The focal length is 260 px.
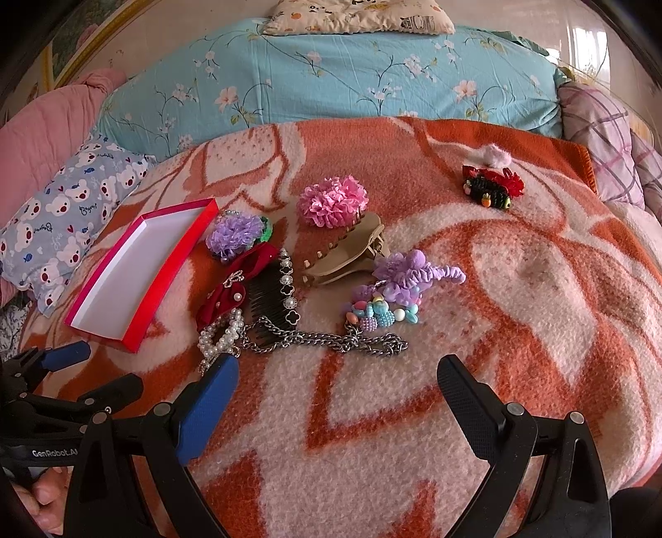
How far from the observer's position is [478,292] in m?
0.198

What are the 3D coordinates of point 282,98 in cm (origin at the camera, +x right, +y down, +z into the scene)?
(-12.3, -43.0, 46.6)

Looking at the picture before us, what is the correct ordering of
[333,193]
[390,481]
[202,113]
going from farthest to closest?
1. [202,113]
2. [333,193]
3. [390,481]

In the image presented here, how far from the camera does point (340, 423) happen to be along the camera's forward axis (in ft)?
0.466

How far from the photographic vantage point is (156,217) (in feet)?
1.359

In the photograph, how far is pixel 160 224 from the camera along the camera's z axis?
412 millimetres

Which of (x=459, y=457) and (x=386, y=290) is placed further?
(x=386, y=290)

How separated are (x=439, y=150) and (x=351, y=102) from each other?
0.238m

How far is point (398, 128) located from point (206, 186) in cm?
42.8

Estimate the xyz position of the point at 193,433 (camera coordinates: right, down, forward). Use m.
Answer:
(-0.047, 0.048, 0.063)

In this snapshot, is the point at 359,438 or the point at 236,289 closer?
the point at 359,438

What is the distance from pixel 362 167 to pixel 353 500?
0.439m

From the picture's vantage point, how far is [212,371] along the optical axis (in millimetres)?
90

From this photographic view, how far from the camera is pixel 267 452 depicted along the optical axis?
13.2 cm

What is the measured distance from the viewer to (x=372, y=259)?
0.239 meters

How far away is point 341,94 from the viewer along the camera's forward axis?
1.517 ft

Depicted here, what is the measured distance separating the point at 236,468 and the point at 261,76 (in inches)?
26.61

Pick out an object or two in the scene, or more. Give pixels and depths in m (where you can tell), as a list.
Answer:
- cream pillow (355, 16)
- red box (173, 265): 0.294 m
